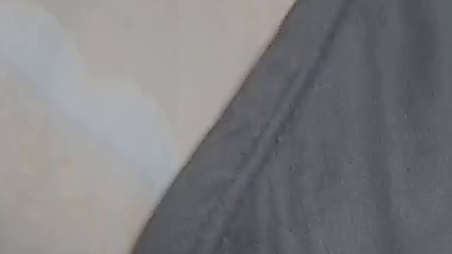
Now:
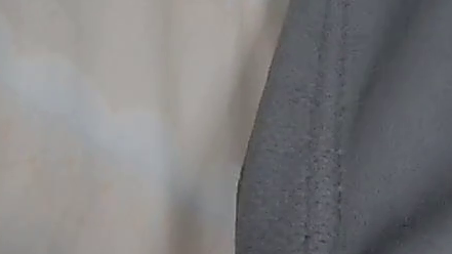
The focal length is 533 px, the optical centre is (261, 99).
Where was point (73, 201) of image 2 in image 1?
[23, 173]
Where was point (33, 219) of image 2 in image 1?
out of view
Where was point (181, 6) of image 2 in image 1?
out of view
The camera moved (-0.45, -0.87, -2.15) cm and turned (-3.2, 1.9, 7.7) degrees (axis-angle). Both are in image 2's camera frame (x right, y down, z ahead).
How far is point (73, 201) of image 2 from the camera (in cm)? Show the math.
Match in image 1: (23, 173)
Lens distortion: too large to triangulate
Depth ~ 12.4 cm
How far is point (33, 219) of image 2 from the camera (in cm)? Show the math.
Match in image 1: out of view, so can't triangulate
Depth ~ 11.8 cm
